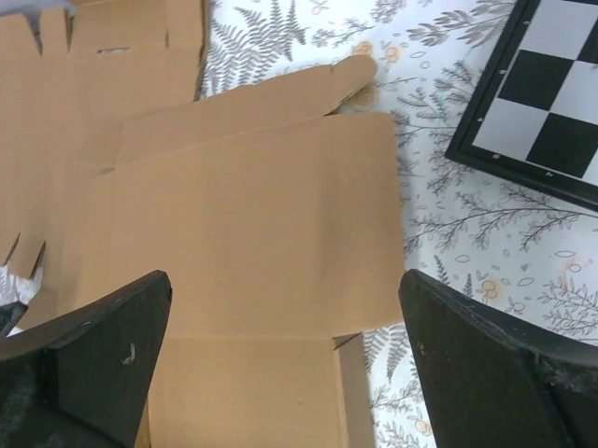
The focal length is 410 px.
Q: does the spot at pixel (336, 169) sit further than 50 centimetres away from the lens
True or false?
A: false
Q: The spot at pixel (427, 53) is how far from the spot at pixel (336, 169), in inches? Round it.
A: I get 5 inches.
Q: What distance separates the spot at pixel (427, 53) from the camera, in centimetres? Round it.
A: 33 centimetres from the camera.
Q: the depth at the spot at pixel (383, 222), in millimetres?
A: About 291 millimetres from the camera.
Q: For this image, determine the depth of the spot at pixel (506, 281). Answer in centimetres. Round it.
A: The spot at pixel (506, 281) sits about 30 centimetres away.
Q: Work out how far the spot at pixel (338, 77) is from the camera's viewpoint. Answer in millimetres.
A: Depth: 347 millimetres.
